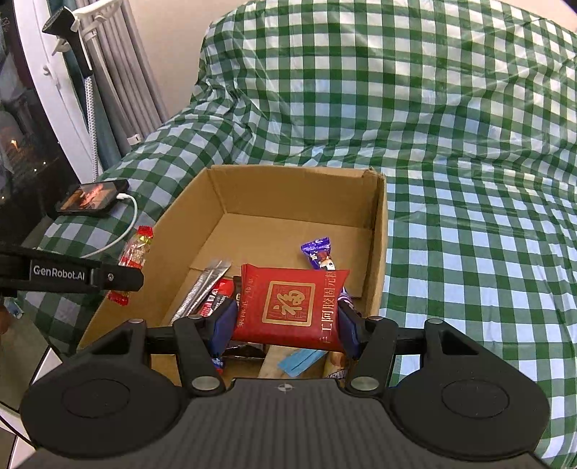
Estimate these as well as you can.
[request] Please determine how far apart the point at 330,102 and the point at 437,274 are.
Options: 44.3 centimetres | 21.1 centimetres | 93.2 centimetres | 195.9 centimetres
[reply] 44.3 centimetres
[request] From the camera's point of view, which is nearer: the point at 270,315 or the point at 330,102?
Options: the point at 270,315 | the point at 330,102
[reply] the point at 270,315
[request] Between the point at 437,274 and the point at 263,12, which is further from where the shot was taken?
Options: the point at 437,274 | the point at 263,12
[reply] the point at 263,12
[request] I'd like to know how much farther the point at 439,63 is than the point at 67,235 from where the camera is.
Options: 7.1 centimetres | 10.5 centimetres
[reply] 10.5 centimetres
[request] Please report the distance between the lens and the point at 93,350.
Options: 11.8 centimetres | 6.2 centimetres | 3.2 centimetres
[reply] 6.2 centimetres
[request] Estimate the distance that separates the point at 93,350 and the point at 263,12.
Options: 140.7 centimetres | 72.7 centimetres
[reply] 72.7 centimetres
